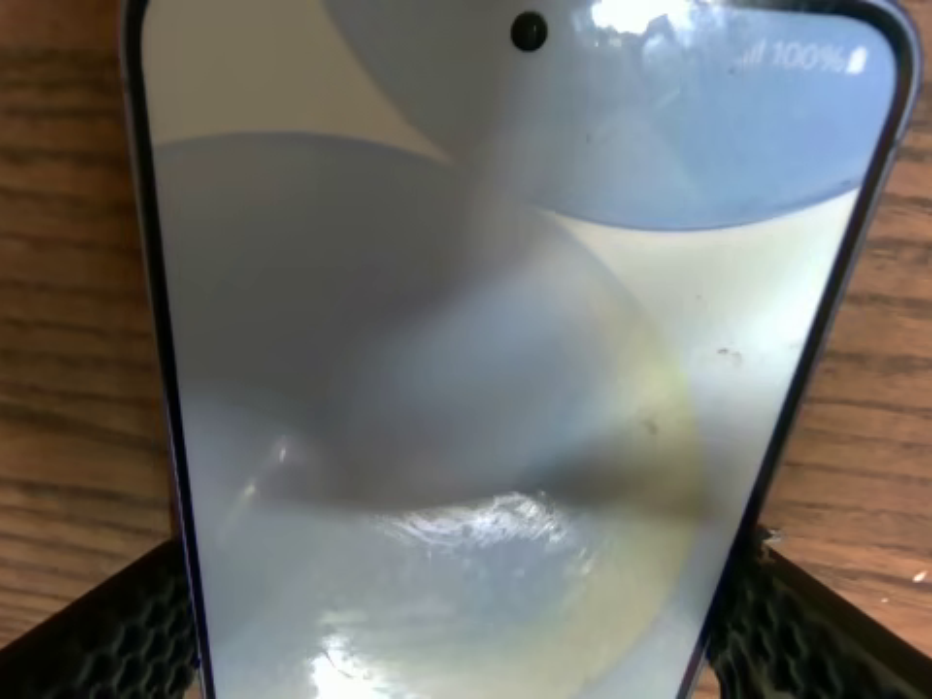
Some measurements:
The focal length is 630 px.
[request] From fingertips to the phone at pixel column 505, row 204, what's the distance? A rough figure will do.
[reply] That's about 6 centimetres.
